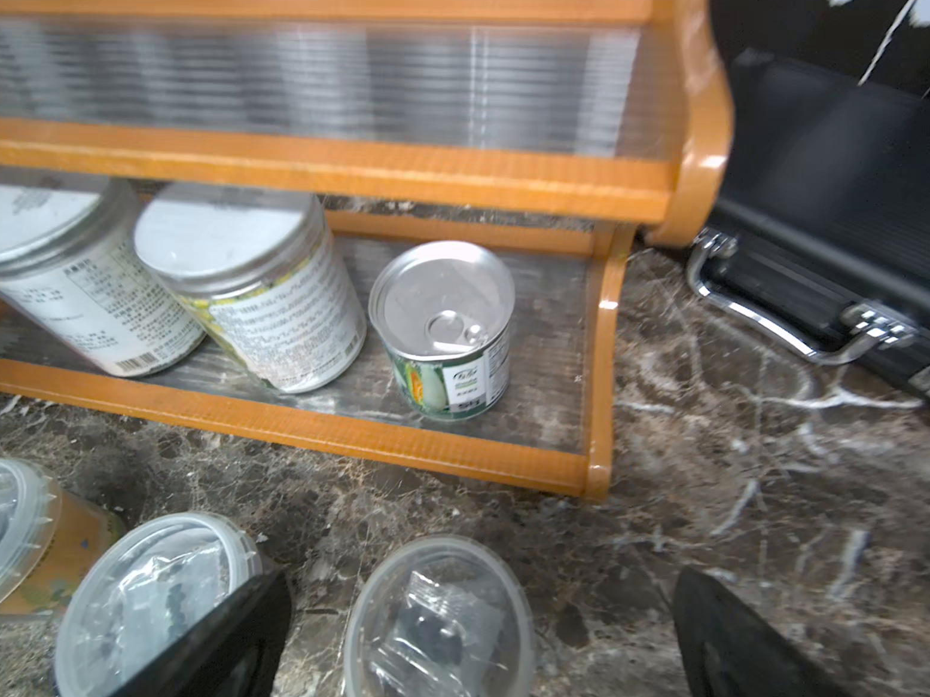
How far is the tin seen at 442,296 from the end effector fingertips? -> ~0.140 m
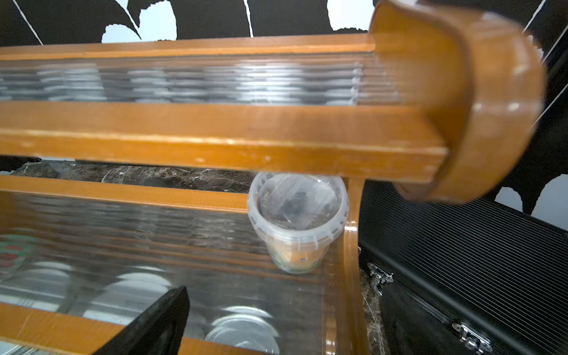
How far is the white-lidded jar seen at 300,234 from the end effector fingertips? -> ~0.032 m
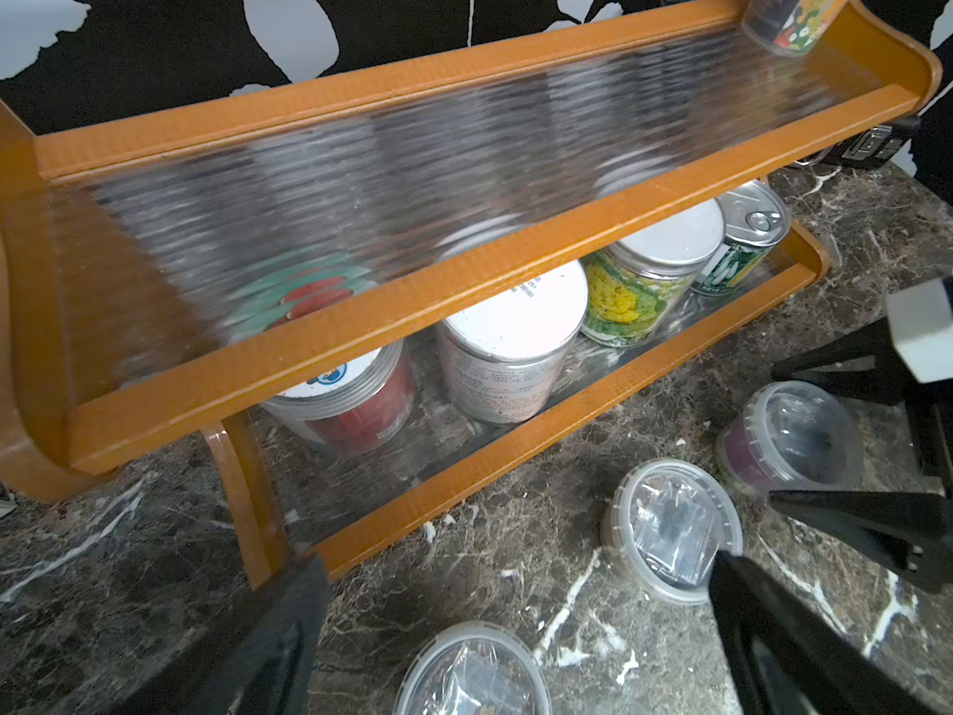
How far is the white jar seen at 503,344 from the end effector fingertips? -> ~0.114 m
